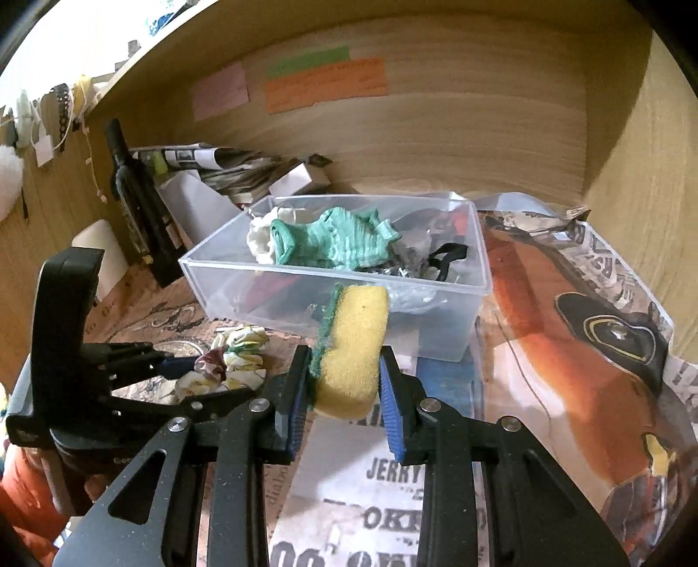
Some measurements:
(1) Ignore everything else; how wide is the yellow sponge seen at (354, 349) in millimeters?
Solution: 28 mm
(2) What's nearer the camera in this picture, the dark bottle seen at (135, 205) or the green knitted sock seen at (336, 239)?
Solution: the green knitted sock
